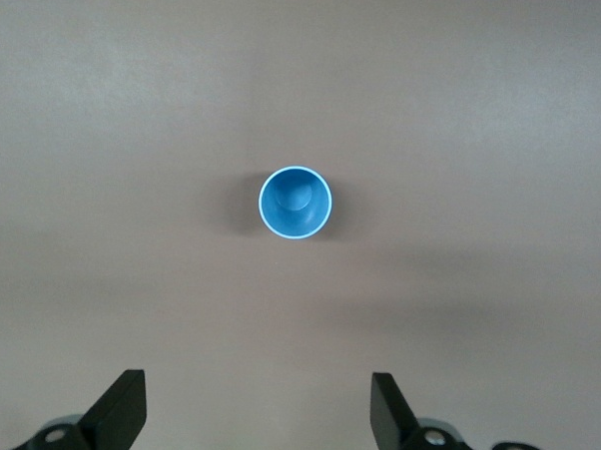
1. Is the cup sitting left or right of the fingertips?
Right.
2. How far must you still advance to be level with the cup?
36.1 cm.
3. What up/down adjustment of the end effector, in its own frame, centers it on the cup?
Up by 7.0 cm.
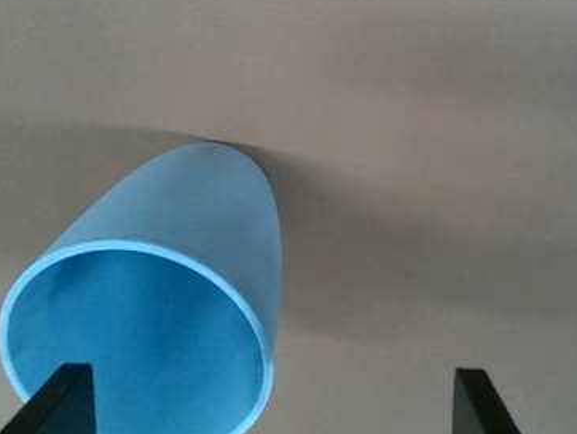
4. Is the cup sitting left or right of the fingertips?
Left.
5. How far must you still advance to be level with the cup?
8.5 cm.
